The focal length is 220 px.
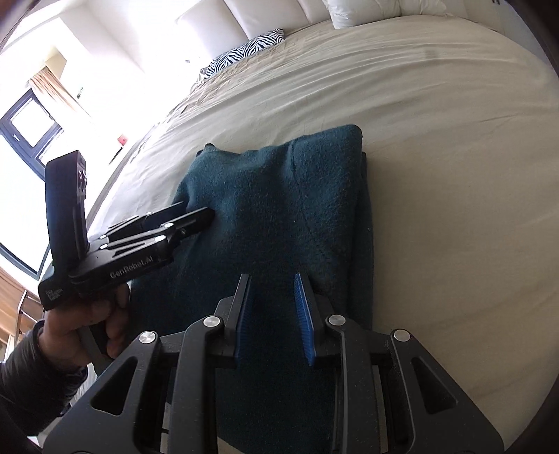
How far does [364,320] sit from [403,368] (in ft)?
0.226

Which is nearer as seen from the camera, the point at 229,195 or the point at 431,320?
the point at 431,320

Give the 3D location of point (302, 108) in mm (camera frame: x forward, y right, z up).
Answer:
(307, 46, 188)

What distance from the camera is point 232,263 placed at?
0.560 feet

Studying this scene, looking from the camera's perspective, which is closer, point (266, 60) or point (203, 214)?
point (203, 214)

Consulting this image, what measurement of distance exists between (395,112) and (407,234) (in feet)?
0.567

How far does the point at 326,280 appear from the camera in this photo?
0.128 m

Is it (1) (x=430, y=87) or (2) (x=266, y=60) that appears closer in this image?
(1) (x=430, y=87)

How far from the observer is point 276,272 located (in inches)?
5.97

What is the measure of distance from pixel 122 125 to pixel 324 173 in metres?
2.609

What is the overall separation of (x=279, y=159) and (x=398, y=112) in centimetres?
17.2

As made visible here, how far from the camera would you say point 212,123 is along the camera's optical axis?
1.508 feet

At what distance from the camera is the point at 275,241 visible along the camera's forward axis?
163 mm

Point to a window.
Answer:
[24,133]

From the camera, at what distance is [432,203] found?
0.475ft

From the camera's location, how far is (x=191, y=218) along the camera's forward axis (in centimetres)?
20.6

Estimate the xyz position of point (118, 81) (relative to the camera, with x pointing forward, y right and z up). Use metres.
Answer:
(1.337, -1.543, 1.422)

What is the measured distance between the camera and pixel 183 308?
0.581ft
